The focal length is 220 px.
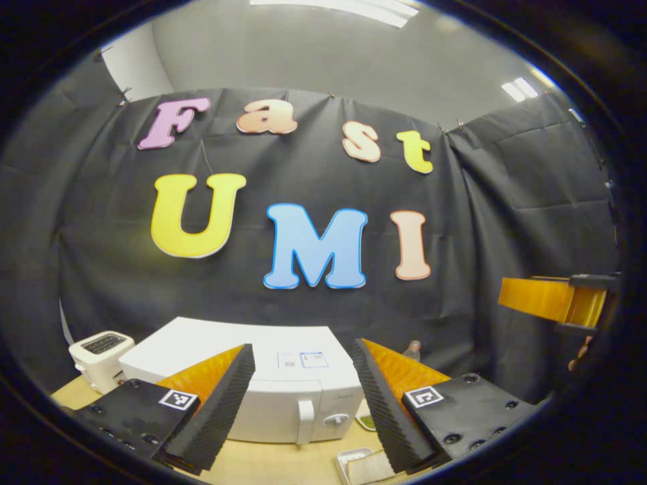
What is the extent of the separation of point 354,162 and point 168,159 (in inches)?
29.83

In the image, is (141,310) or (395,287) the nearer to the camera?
(141,310)

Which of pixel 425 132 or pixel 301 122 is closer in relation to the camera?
pixel 301 122

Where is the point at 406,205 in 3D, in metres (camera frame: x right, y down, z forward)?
(0.366, -0.181, 0.882)

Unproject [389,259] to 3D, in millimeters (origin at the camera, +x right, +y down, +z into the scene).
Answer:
(258, 72, 813)

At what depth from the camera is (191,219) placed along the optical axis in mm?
625

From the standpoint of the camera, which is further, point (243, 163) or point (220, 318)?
point (243, 163)

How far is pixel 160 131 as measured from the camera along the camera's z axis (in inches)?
24.58

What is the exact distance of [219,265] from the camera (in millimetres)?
631

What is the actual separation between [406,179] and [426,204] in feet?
0.522

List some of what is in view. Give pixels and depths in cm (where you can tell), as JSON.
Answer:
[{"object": "white toaster", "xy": [101, 357]}, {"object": "white microwave oven", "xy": [280, 384], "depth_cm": 26.2}]

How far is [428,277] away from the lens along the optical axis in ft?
2.746

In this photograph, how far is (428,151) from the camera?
39.01 inches

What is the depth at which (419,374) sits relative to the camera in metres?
0.091

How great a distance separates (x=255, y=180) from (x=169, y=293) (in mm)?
538

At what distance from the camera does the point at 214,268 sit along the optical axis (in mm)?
624

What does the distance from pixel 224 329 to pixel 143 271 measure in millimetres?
388

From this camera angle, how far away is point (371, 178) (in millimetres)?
848
